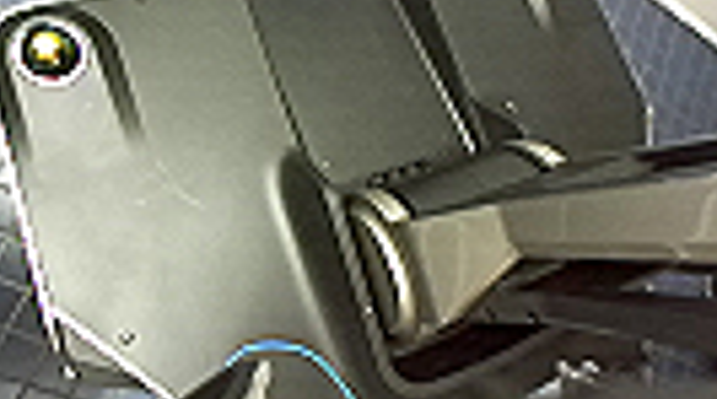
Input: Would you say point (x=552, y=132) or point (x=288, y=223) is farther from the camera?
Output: point (x=552, y=132)
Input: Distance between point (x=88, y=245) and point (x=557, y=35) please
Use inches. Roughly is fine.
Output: approximately 20 inches
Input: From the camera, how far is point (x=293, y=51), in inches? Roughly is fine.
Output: approximately 19 inches
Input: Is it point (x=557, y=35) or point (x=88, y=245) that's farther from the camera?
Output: point (x=557, y=35)
